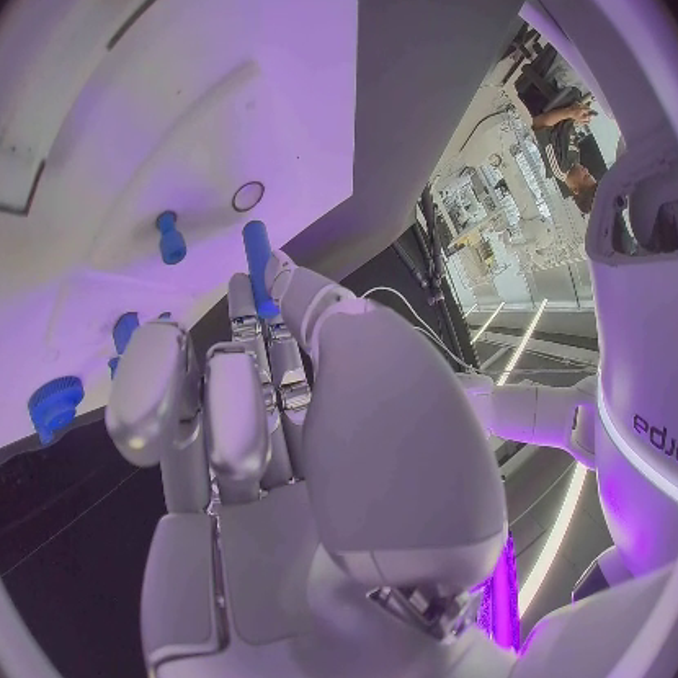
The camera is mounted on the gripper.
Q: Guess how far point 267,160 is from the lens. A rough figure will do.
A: I'd say 108 mm.
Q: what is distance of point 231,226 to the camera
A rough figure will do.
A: I'd estimate 133 mm.
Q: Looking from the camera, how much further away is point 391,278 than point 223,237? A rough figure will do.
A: 535 mm.
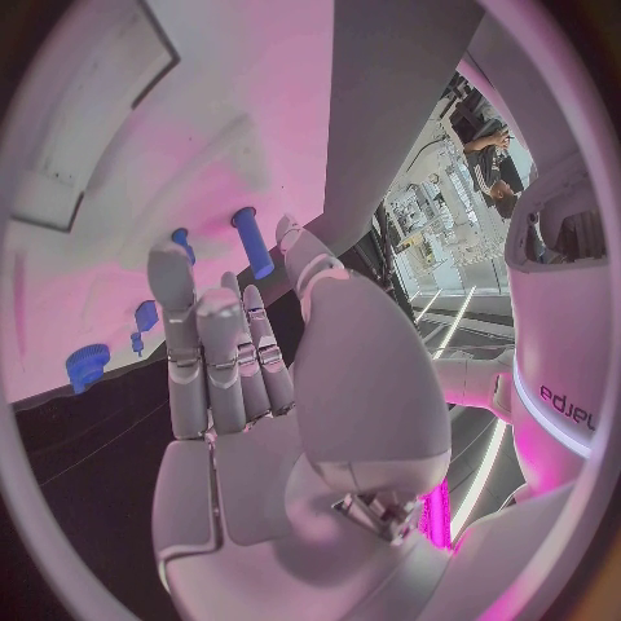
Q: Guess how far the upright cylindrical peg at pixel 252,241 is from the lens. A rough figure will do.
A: I'd say 119 mm.
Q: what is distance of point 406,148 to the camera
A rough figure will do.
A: I'd estimate 167 mm.
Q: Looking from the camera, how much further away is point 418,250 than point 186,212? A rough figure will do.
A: 2960 mm.
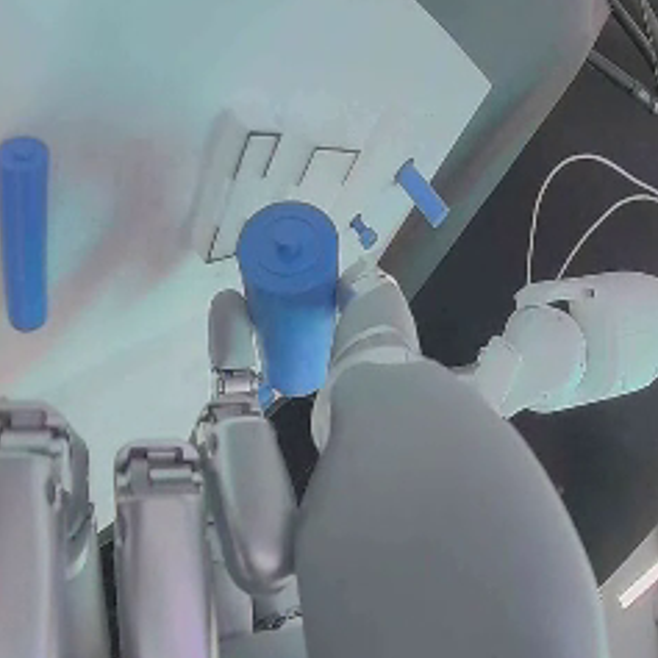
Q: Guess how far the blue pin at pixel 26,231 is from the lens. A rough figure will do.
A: I'd say 80 mm.
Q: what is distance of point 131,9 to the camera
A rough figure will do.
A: I'd estimate 80 mm.
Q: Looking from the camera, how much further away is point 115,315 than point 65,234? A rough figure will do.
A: 45 mm.
